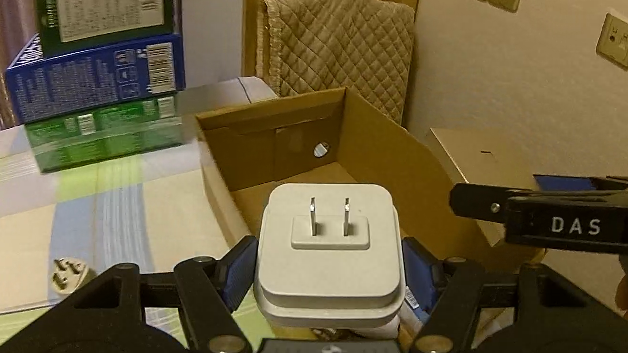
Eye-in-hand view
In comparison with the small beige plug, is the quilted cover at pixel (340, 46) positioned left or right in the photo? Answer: Right.
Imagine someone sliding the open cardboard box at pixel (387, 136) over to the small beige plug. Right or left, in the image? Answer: Left.
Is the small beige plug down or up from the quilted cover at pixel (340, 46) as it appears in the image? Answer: Down.
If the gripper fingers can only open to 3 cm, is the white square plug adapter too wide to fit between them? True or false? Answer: True.
